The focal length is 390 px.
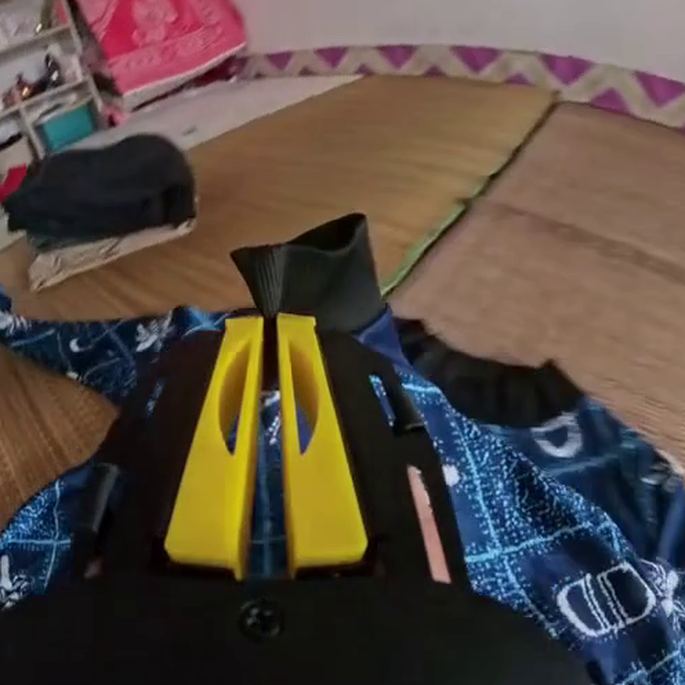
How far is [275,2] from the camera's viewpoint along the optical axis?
2057 millimetres

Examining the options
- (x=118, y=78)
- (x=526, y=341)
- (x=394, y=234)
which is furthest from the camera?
(x=118, y=78)

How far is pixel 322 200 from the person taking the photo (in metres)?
0.914

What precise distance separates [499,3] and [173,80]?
7.096 ft

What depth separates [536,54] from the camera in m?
1.535

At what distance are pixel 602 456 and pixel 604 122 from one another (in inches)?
62.43

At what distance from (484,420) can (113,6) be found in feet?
10.218

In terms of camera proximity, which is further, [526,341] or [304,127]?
[304,127]

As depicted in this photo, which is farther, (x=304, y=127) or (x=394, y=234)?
(x=304, y=127)

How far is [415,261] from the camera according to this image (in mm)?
717

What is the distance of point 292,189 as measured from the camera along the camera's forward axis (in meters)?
0.978

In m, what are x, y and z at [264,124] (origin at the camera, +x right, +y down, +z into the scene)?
(-0.313, -0.935, 1.504)

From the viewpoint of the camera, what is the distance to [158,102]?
2263 mm

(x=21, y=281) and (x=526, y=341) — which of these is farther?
(x=21, y=281)

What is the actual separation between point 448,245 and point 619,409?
0.432 meters

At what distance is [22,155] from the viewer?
1.941 meters

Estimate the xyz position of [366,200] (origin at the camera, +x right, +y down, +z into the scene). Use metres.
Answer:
(0.063, -0.332, 0.893)

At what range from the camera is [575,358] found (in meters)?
0.544

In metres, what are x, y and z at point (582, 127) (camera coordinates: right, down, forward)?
(0.963, -0.798, 1.247)

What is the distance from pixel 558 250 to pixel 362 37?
211.0 centimetres

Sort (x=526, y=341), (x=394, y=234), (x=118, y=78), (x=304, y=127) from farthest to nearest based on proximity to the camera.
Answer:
(x=118, y=78) > (x=304, y=127) > (x=394, y=234) > (x=526, y=341)

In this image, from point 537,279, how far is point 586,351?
17.2cm

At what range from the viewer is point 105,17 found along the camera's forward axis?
171.5cm
